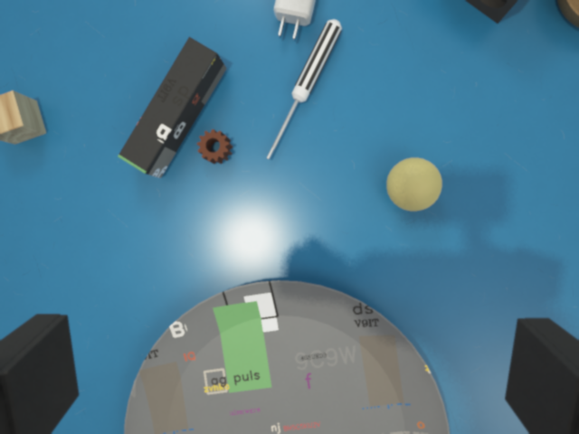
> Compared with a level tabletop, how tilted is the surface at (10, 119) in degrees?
0
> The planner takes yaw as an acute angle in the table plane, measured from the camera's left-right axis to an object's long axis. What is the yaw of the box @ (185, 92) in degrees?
58
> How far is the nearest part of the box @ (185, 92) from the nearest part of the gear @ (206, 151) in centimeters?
1.7
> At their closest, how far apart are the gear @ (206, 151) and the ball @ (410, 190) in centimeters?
13.4
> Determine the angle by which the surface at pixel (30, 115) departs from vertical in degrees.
0
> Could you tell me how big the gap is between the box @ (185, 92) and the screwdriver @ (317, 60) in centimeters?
6.3
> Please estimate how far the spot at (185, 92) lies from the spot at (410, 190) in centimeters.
19.5
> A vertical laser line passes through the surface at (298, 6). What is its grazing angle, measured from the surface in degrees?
89
